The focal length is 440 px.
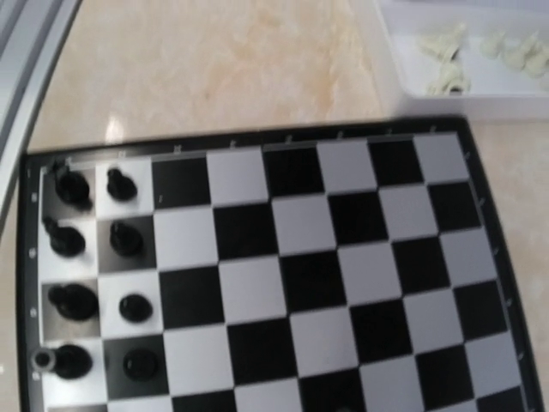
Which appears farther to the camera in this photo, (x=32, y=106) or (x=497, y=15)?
(x=497, y=15)

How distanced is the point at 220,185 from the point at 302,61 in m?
0.116

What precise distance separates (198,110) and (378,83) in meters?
0.123

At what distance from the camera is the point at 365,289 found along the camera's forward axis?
22.9cm

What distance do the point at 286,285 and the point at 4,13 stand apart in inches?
11.14

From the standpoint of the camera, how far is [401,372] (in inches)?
8.53

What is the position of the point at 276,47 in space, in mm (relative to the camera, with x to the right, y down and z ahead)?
(4, -111, 296)

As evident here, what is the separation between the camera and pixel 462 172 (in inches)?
10.29

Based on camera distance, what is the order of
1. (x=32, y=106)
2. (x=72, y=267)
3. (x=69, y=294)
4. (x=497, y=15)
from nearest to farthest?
(x=69, y=294), (x=72, y=267), (x=32, y=106), (x=497, y=15)

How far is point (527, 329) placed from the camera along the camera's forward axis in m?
0.232

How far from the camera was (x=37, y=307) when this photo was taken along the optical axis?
20.7cm

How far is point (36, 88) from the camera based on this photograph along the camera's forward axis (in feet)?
0.867

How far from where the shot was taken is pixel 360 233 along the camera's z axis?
0.787 feet

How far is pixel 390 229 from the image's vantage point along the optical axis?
0.797 ft

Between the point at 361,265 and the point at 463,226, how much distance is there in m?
0.071

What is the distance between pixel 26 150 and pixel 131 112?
0.235 feet

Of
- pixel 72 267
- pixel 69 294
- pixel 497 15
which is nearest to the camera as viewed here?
pixel 69 294

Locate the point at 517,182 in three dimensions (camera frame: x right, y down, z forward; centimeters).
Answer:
(17.4, -1.7, 28.4)

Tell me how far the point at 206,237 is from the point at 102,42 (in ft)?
0.535

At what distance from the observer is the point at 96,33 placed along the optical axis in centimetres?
28.4

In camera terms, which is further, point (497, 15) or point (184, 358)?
point (497, 15)

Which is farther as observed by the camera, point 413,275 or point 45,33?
point 45,33

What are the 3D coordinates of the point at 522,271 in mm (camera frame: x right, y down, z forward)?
(166, 43, 262)
